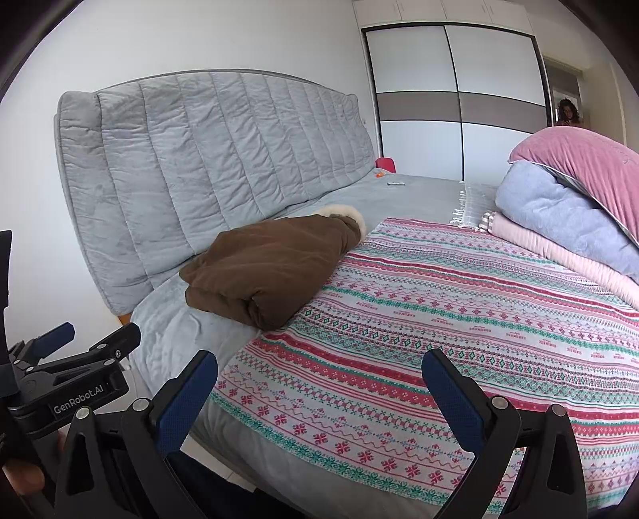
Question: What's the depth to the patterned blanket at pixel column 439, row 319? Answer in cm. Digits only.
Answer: 38.1

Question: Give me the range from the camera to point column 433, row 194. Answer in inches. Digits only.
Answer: 40.6

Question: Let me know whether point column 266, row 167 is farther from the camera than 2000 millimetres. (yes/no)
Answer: no

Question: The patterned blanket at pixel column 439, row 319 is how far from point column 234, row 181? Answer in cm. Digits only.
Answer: 66.6

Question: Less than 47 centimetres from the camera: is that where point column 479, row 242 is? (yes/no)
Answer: no

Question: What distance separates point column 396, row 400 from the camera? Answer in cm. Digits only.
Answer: 26.8

